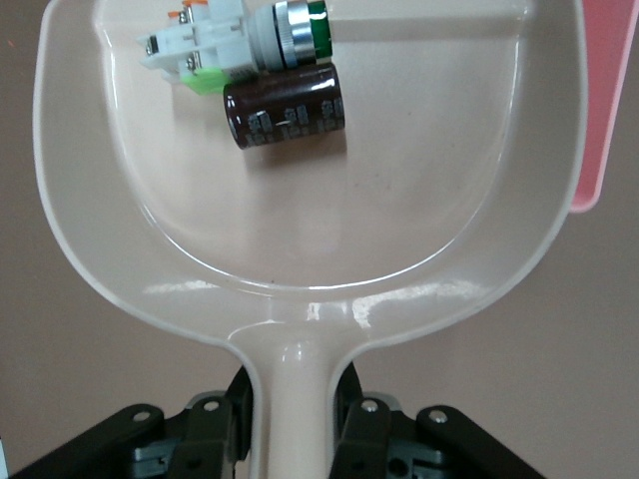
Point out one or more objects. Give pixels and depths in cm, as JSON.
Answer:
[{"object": "pan", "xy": [329, 240], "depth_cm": 20.5}, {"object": "block", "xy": [201, 51], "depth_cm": 17.6}, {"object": "cylinder", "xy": [285, 106], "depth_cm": 17.9}]

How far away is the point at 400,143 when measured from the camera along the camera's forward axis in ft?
0.663

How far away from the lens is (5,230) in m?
0.393

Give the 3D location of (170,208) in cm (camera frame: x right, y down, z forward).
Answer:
(-8.1, -1.9, 20.5)

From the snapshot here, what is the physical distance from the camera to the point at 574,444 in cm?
43.7

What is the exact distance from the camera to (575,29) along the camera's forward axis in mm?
165

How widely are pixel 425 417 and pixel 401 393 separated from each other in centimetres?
33.8

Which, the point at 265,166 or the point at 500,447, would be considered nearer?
the point at 500,447

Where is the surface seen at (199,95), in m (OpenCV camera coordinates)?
(-0.065, -0.078, 0.201)

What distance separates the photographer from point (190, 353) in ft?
1.371

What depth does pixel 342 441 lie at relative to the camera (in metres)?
0.093

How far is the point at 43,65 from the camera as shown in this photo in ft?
0.548

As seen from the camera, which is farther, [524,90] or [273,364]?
[524,90]

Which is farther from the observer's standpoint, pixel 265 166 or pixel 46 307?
pixel 46 307

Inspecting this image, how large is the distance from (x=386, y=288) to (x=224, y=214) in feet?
0.309

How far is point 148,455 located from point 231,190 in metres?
0.134

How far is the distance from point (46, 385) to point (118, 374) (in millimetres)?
85

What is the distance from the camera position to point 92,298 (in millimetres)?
408
